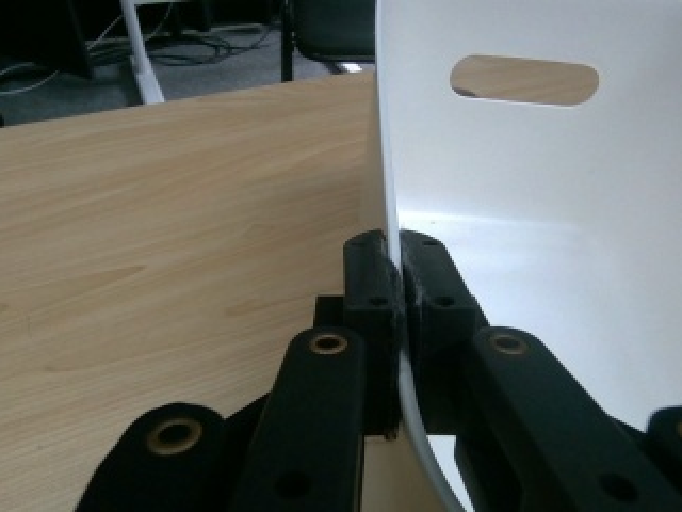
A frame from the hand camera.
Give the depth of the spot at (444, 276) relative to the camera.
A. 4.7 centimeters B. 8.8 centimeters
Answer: B
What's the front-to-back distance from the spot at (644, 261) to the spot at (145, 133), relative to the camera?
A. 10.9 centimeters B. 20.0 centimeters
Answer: A
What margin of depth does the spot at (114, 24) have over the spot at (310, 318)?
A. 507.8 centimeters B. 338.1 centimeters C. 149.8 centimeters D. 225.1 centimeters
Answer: C
